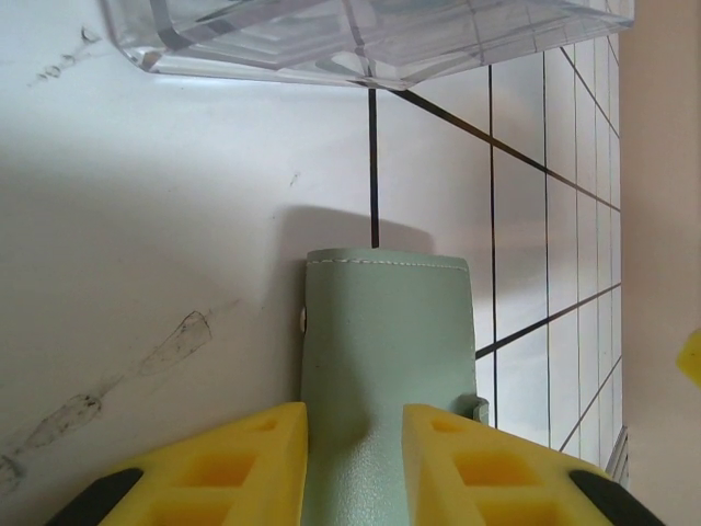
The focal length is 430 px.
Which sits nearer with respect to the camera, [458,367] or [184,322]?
[184,322]

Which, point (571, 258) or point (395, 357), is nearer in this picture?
point (395, 357)

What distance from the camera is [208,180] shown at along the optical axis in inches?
3.41

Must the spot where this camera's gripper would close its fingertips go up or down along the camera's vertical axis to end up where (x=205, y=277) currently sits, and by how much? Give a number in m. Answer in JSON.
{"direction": "up", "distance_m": 0.032}

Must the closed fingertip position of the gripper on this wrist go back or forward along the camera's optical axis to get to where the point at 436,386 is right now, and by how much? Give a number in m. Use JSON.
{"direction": "forward", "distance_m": 0.022}

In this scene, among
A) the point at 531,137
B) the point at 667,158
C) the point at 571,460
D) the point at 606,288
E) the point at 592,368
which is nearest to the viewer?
the point at 571,460

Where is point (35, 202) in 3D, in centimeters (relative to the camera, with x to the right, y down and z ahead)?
(-4.6, -0.9, 6.4)

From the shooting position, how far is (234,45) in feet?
0.275

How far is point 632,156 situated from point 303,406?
0.715m

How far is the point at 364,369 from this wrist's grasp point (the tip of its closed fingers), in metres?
0.012

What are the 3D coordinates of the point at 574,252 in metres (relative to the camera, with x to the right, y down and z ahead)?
(0.186, -0.011, 0.355)

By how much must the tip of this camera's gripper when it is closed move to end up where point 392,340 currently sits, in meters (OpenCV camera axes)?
(0.009, -0.017, 0.009)

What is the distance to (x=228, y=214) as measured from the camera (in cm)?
9.0

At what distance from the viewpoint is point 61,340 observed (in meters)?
0.066

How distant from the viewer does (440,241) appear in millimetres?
166

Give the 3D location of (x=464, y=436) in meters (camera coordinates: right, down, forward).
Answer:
(0.020, 0.029, 0.074)

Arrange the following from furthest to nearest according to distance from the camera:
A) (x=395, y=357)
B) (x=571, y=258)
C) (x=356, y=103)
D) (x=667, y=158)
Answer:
(x=667, y=158) → (x=571, y=258) → (x=356, y=103) → (x=395, y=357)

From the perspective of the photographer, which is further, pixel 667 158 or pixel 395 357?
pixel 667 158

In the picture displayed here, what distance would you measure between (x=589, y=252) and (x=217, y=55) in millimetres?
417

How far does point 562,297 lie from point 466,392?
0.231 meters

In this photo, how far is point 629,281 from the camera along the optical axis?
0.630m

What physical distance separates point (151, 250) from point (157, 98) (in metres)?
0.028

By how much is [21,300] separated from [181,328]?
2.6cm

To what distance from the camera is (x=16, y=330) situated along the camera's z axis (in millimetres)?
62

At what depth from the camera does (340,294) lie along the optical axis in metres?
0.097

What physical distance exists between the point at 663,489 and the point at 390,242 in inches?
28.49

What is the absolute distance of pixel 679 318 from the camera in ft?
1.962
